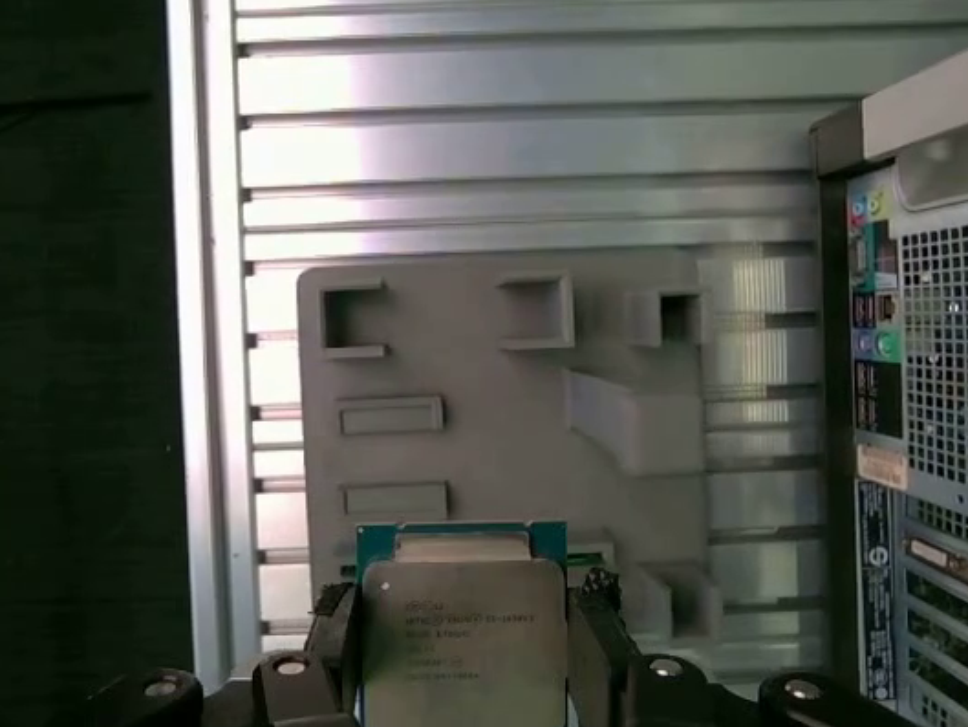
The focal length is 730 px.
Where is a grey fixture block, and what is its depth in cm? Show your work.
Location: (650, 429)
Endpoints: (624, 471), (639, 390)
Span in pixels = sqrt((639 - 624)**2 + (471 - 390)**2) = 82 px
Actual span ~ 2.9 cm
Depth = focal length * actual span / span in pixels = 730 * 2.9 / 82 = 25.8 cm
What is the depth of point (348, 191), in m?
0.397
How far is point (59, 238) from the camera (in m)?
1.213
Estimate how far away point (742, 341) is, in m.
0.399
